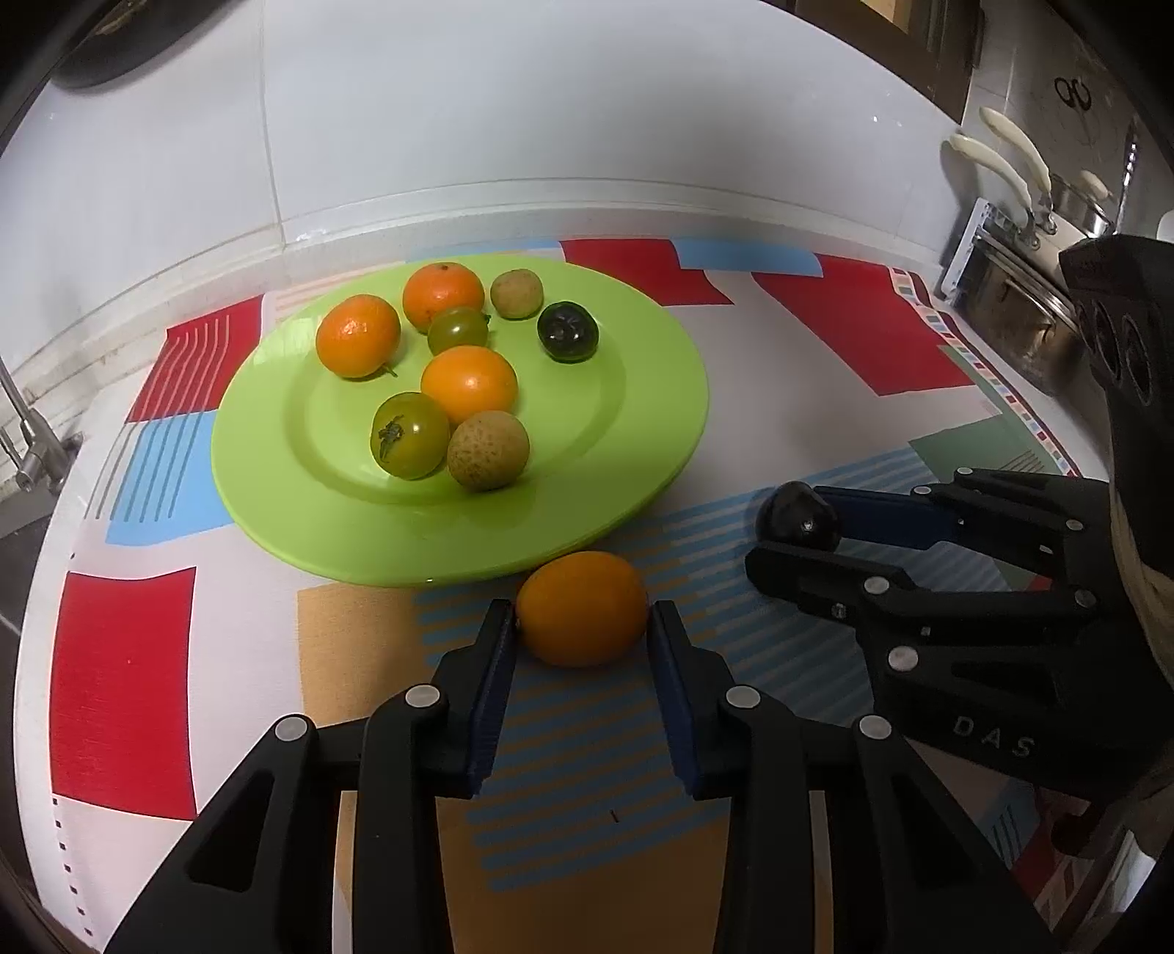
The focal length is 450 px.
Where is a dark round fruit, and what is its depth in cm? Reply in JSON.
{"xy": [569, 332], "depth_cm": 18.6}
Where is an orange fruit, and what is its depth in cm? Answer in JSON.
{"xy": [356, 339], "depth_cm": 16.4}
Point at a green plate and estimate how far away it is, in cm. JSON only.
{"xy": [617, 422], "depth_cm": 16.8}
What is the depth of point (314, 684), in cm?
10.7
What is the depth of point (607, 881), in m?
0.083
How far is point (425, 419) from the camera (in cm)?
13.8
